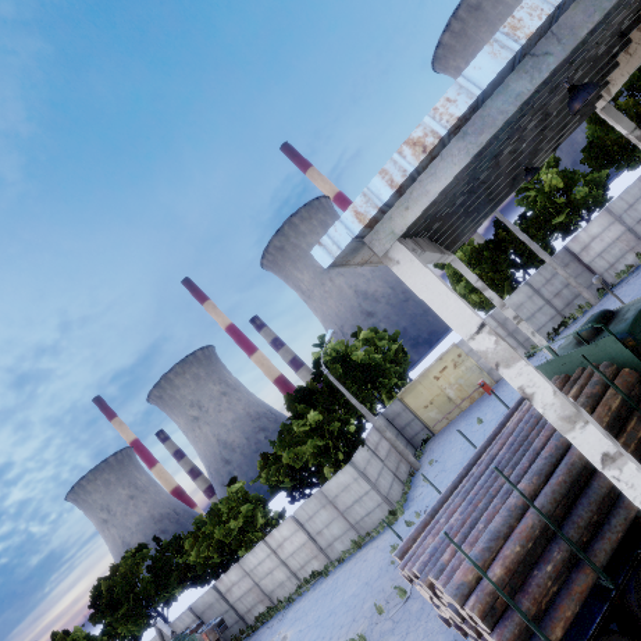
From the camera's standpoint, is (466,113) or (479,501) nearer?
(466,113)

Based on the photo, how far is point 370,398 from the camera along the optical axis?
3279 centimetres

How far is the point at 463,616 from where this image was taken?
7502 millimetres

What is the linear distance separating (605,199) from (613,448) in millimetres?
30428

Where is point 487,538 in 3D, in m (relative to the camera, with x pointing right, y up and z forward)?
(2.77, -3.63, 7.32)

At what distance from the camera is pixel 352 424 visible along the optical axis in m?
31.6

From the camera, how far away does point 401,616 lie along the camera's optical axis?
15.2 meters

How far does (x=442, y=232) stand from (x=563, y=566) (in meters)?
8.95

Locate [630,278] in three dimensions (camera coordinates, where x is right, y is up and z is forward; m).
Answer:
(17.65, 2.34, 25.50)

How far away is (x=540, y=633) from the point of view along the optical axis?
6.66 metres

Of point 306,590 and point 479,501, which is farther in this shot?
point 306,590

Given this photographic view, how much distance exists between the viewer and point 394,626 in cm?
1505

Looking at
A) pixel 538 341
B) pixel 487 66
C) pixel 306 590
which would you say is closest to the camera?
pixel 487 66

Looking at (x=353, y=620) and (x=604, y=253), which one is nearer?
(x=353, y=620)

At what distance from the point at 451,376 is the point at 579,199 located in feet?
49.2

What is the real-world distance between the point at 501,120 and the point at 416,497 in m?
22.9

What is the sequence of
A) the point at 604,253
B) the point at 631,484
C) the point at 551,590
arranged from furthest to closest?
the point at 604,253 > the point at 551,590 > the point at 631,484

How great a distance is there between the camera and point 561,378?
32.8 ft

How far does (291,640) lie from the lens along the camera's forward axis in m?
21.6

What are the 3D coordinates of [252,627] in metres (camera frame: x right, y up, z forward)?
(-4.29, -19.44, 27.67)

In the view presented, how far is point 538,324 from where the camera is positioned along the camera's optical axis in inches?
1142

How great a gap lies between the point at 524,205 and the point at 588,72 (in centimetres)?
2249

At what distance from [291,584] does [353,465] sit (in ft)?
31.2
